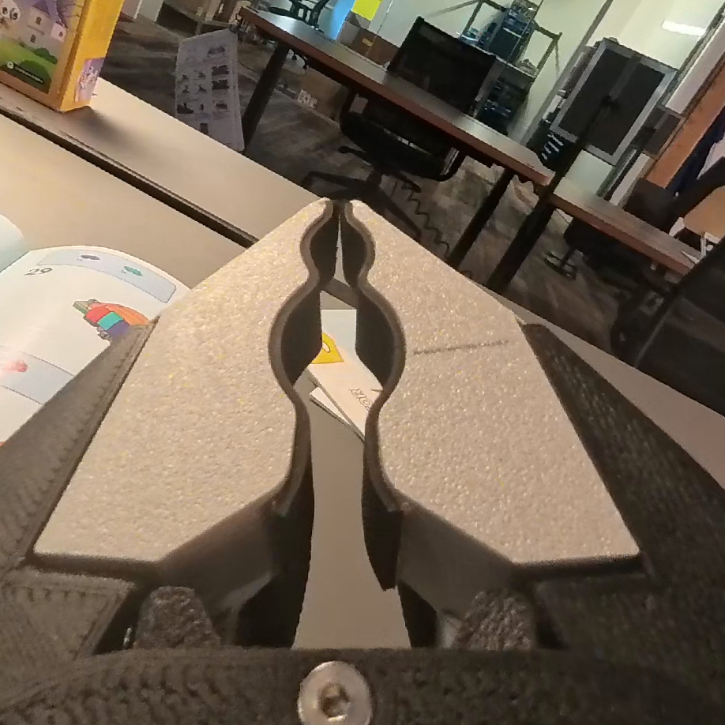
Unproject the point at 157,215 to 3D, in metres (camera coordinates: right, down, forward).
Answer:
(-0.120, -0.089, 0.356)

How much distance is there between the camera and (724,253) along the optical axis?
5.732ft

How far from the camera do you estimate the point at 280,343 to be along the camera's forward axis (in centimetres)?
9.6

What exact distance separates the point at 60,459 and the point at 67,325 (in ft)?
0.51

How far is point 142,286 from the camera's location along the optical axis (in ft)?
0.84

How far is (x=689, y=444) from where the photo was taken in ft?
1.54

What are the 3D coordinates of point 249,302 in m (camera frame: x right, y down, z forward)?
(-0.018, -0.011, 0.100)

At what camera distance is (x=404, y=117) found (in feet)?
9.27

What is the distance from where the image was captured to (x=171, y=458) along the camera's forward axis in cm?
7.7

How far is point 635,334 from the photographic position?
199.1 centimetres

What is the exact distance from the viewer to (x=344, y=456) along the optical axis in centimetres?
26.6

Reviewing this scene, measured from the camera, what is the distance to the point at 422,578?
0.256 ft

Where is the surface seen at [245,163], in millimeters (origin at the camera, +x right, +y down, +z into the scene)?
(-100, -172, 513)
